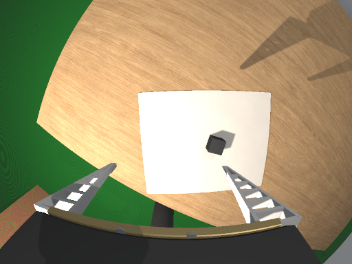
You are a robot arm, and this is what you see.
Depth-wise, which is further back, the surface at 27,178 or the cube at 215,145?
The surface at 27,178.
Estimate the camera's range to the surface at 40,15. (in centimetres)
Around 76.3 centimetres.
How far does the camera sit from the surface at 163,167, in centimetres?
Around 38.1 centimetres.
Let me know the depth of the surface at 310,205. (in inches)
Around 16.9 inches.
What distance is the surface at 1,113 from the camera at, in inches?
Around 36.9 inches.
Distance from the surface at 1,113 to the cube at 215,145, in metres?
Around 1.986 metres.
